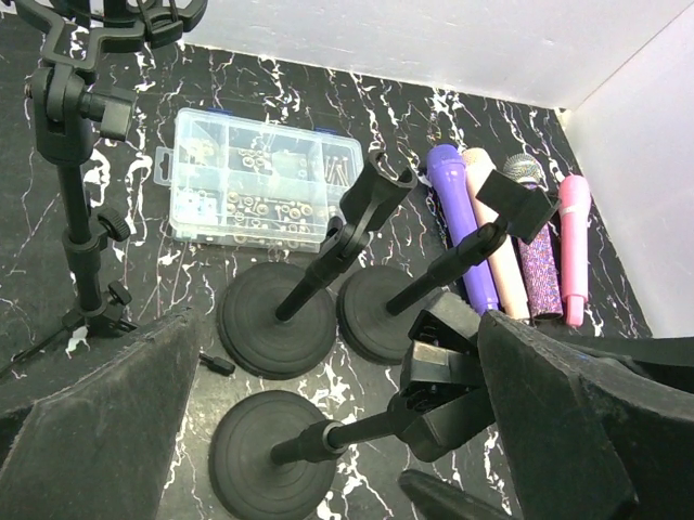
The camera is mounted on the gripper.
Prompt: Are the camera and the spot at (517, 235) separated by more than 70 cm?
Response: No.

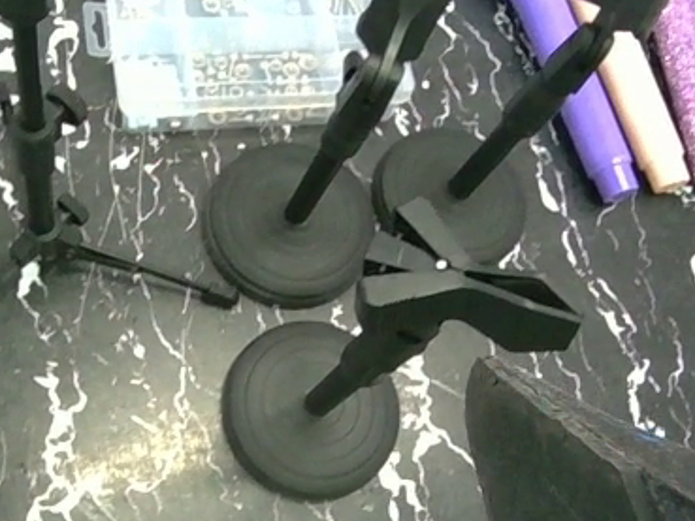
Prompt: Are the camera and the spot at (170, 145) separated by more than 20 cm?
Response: Yes.

